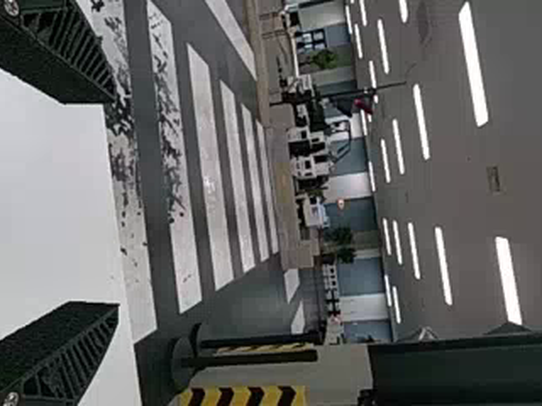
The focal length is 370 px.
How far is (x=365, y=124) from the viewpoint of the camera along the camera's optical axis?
13081mm

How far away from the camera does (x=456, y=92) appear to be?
4.53m

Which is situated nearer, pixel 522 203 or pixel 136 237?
pixel 136 237

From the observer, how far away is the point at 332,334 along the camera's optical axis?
11310mm

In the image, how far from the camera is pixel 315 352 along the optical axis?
2159 millimetres

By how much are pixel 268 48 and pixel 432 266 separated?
528.9 centimetres

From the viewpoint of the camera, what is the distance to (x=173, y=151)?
270.9 cm

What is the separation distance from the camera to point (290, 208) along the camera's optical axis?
7.17m

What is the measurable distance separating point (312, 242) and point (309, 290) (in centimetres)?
231.5

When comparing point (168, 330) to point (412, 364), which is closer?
point (412, 364)

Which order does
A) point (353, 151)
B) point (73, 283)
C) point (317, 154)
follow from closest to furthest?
point (73, 283) → point (317, 154) → point (353, 151)

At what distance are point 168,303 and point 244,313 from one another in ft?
5.68

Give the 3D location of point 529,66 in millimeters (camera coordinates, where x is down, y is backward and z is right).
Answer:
(-1059, -2916, 1999)

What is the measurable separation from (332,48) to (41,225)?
14.74 metres

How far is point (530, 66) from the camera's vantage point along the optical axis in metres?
2.88

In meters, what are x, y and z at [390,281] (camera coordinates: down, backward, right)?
(2.722, -12.884, 4.102)

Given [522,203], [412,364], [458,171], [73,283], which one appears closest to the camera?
[73,283]

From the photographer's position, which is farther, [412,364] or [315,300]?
[315,300]

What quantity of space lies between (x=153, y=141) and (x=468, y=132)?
363.1cm

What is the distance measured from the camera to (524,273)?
3.42 metres

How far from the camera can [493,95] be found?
3.56 meters

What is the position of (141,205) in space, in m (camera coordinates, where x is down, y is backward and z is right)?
(0.015, -2.153, -0.772)

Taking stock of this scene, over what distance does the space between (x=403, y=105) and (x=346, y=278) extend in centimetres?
784.0
